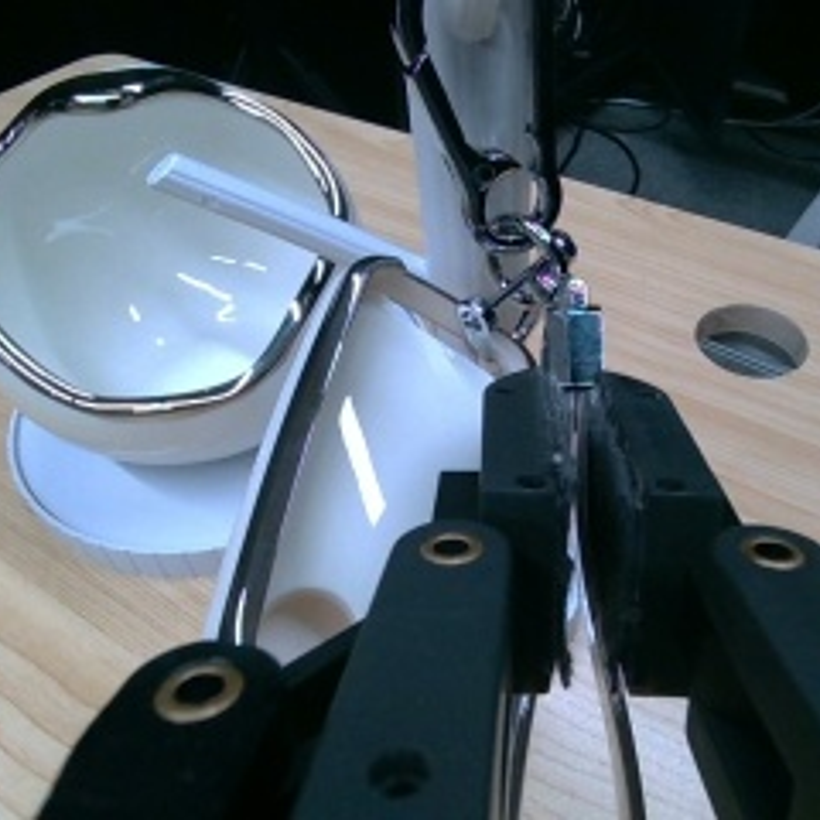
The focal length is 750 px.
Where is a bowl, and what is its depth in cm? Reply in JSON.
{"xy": [134, 302], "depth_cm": 28.7}
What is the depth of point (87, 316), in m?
0.27
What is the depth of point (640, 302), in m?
0.35
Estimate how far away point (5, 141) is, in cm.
23.9
